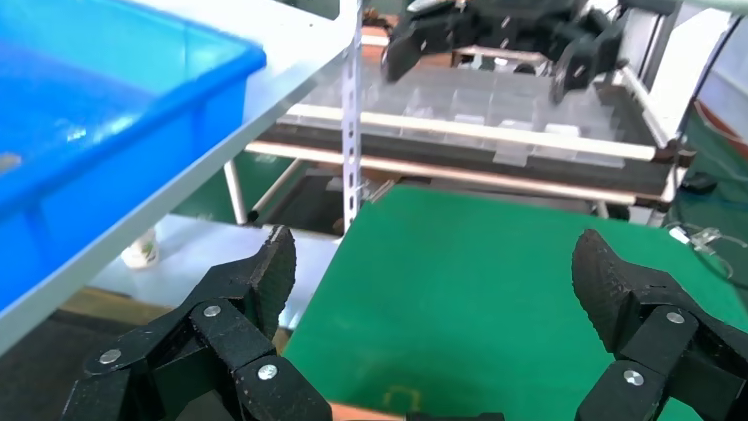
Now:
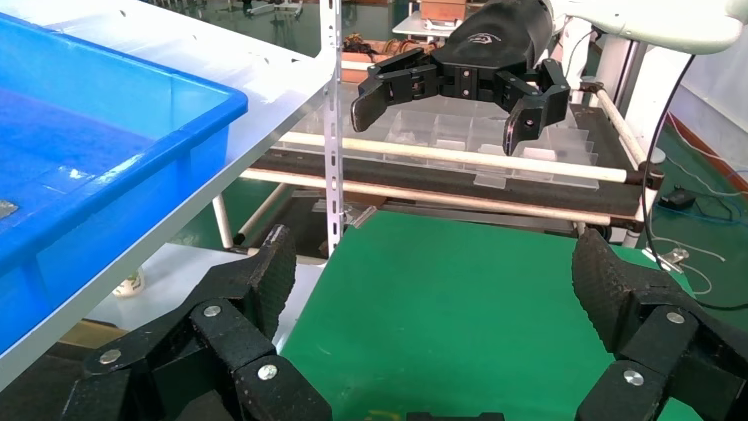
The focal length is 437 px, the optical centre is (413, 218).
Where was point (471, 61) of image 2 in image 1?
[510, 10]
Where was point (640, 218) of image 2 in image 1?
[667, 198]
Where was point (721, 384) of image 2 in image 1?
on the gripper
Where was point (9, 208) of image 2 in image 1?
[10, 162]
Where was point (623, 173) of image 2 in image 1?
[651, 150]
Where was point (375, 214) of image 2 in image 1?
[393, 188]
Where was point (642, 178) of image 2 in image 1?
[672, 155]
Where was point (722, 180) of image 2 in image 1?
[746, 165]
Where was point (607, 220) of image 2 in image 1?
[632, 199]
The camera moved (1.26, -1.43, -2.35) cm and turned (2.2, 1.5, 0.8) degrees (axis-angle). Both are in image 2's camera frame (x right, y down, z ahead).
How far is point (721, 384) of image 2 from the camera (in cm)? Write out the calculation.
Match in image 1: it moves with the camera, so can't triangulate
Depth by eye ≈ 9.9 cm
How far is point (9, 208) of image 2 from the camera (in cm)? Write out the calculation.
Match in image 1: (10, 162)
Lens distortion: small
Without the rotation = (10, 162) rotated by (-2.2, -1.5, -0.8) degrees = (-11, 184)
Parallax in y = 184 - 208 = -24 px
Pixels from centre = 184 - 218 = -34 px
Depth = (focal length · move down - pixels from centre · move ahead) / parallax = (437 · (-1.43) - (-34) · (-2.35)) / (-24) = (-624.91 - 79.9) / (-24) = -704.81 / (-24) = 29.4 cm
